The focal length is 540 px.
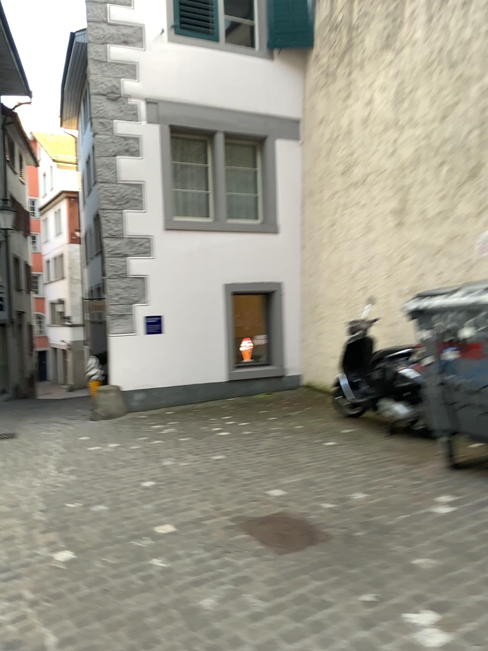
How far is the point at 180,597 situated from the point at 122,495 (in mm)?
1626

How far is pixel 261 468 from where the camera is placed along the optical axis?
433 cm

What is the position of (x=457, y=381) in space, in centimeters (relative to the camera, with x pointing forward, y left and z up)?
(363, -144, -42)

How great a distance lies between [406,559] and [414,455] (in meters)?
1.81

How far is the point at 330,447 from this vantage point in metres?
4.80

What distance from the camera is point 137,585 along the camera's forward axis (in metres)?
2.57

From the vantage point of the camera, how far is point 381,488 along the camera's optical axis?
3566 mm

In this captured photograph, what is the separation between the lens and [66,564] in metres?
2.87

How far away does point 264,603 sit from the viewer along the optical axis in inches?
91.1

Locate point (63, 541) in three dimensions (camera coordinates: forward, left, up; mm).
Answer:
(3178, 1058, -1316)

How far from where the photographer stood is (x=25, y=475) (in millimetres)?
4773

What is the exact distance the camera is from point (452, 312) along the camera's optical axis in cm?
377

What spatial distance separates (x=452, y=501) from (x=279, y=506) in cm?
104

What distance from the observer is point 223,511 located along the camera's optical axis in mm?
3418

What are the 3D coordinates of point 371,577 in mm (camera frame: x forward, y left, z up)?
(2422, -576, -1163)
